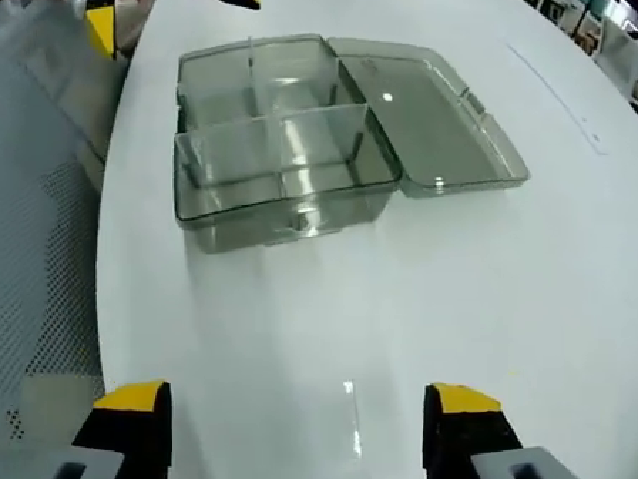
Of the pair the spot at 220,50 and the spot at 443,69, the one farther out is the spot at 443,69.
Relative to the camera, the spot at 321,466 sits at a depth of thirteen centimetres.
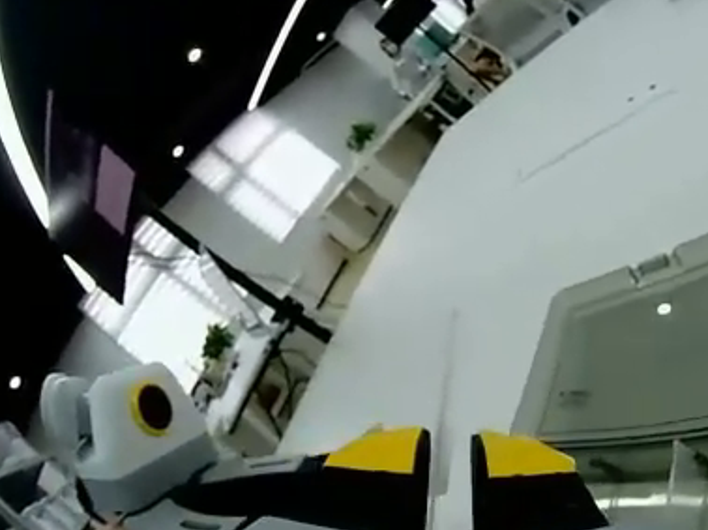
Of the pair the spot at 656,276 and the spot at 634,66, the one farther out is the spot at 634,66.
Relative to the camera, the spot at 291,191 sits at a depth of five hundred thirty-two centimetres.
